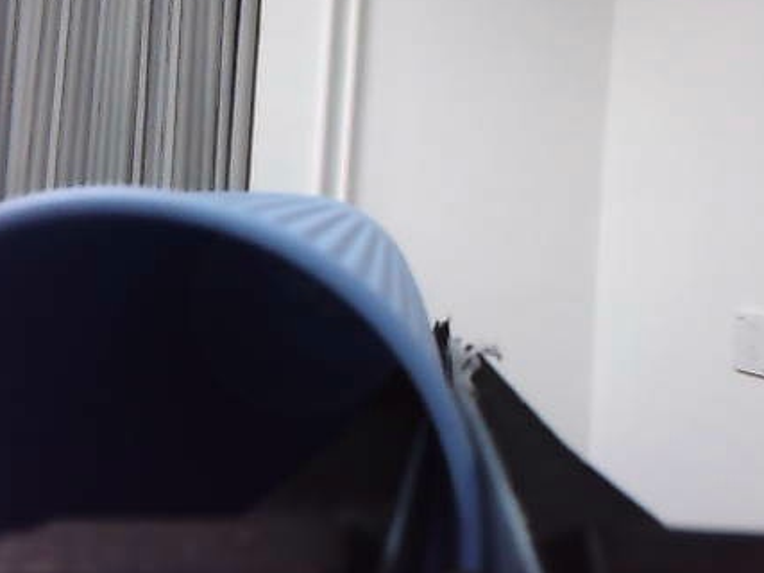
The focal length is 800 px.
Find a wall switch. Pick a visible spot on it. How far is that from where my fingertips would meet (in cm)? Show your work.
Where the fingertips would meet: at (461, 407), depth ≈ 12.3 cm
Wall switch: at (757, 341), depth ≈ 127.5 cm
Ahead = object depth - fingertip depth = 127.5 - 12.3 = 115.2 cm
Right of the fingertips ≈ 47.6 cm
Down from the fingertips ≈ 17.1 cm
Total distance = √(ahead² + right² + down²) = √(115.2² + 47.6² + 17.1²) = 125.8 cm
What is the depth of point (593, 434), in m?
1.677
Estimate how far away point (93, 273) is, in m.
0.144
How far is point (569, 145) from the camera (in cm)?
155.7
